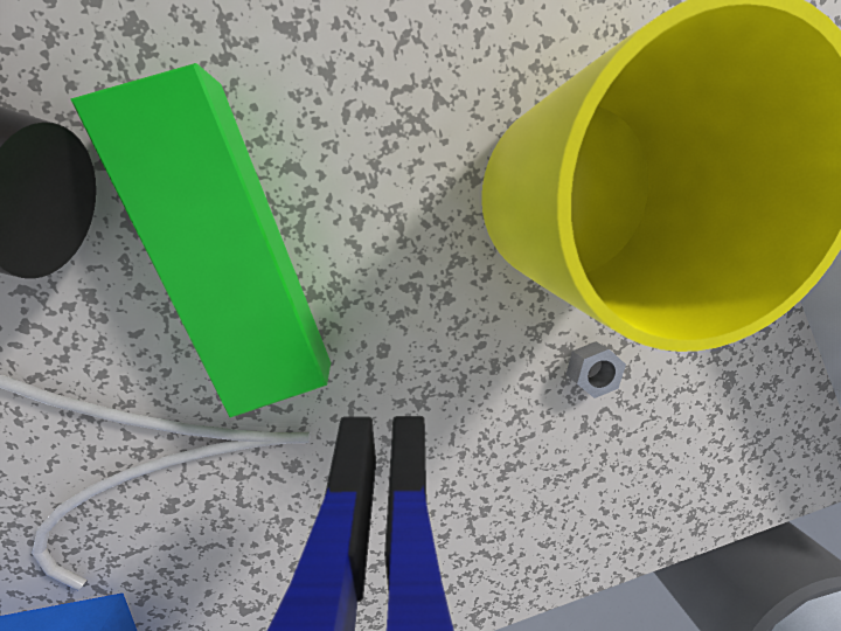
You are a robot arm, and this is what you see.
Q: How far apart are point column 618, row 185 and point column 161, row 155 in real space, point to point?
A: 15 cm.
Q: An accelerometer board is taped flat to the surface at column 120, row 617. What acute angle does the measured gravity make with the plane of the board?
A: 0 degrees.
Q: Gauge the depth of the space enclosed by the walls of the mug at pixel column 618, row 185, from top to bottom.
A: 7 cm.
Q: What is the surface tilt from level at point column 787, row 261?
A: 88 degrees.
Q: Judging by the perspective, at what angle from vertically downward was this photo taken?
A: 17 degrees.
